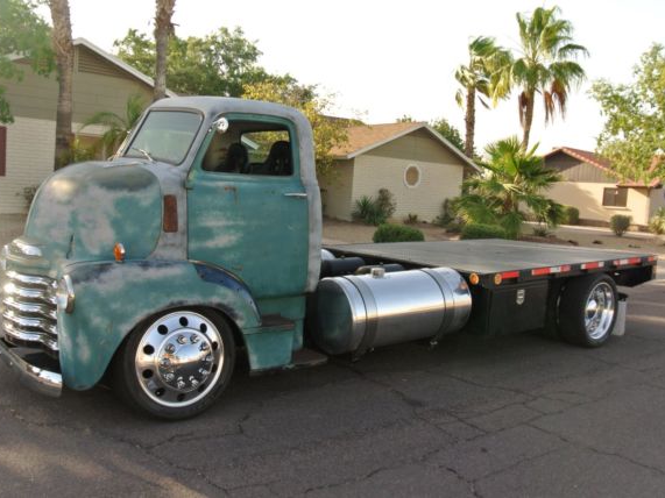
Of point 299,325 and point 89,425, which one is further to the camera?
point 299,325

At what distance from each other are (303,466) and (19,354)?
7.63ft

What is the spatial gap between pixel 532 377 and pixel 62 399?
13.8 ft

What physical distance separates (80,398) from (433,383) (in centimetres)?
303

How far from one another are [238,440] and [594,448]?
247 cm

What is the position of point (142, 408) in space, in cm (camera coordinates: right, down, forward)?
(-131, 111, 452)

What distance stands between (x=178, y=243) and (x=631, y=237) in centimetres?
2799

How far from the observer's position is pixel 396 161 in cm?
2738

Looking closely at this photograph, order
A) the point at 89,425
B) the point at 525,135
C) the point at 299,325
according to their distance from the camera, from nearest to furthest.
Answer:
the point at 89,425 → the point at 299,325 → the point at 525,135

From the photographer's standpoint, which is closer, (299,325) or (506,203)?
(299,325)

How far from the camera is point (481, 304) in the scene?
6.29 meters

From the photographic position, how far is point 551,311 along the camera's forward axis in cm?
749

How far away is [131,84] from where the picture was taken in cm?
2018

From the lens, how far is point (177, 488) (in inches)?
147

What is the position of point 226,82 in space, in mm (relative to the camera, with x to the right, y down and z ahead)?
(-6890, -10858, 42576)

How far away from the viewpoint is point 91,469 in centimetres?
392

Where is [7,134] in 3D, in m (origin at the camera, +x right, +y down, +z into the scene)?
(-9.20, -3.25, 18.42)

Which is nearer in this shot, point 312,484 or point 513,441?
point 312,484

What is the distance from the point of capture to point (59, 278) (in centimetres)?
434

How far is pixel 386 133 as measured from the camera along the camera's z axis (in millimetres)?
27275

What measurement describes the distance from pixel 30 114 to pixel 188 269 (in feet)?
54.2

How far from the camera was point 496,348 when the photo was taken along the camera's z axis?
7418 mm

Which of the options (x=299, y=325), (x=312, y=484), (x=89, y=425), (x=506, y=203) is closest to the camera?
(x=312, y=484)
